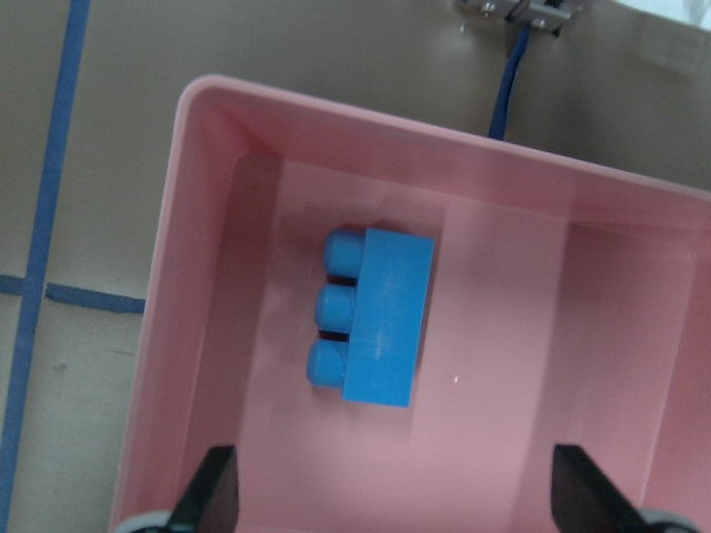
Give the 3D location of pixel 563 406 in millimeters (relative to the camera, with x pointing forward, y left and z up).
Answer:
(332, -132, -89)

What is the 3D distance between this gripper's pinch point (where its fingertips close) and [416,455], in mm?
175

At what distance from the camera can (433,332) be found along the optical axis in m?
0.319

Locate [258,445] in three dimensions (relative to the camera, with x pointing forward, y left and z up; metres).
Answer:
(0.310, 0.060, -0.107)

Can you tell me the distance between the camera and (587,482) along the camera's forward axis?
123mm

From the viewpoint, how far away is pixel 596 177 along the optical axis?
22.0 cm

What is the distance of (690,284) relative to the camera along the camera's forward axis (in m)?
0.336

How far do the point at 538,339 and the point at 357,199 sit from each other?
145mm

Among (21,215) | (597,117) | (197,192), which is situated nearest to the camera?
(197,192)

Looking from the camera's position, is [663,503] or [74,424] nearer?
[74,424]

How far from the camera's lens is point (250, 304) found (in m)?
0.303

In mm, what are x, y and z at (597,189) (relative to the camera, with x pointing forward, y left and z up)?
(241, -112, 37)

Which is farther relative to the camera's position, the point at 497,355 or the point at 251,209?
the point at 497,355

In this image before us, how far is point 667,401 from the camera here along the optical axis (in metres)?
0.338

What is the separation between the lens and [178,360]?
0.254 m

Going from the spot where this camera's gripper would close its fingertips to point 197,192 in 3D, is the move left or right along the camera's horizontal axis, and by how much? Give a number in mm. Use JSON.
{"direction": "left", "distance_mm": 84}

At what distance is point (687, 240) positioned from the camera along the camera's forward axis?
0.316 m

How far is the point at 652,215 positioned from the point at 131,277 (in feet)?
0.947

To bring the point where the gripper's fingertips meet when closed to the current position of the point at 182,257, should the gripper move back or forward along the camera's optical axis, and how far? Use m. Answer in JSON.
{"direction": "forward", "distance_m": 0.066}

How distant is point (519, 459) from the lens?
1.086 ft

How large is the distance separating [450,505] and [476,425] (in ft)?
0.177

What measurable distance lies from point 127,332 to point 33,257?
0.066 m

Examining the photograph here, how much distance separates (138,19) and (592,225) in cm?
29.5

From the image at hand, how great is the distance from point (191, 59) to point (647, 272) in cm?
30.9

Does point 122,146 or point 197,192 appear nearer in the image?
point 197,192

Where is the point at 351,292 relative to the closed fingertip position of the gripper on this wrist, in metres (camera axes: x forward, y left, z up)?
(0.121, 0.016, 0.044)

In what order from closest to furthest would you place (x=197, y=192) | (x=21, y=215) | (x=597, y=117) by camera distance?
(x=197, y=192)
(x=21, y=215)
(x=597, y=117)
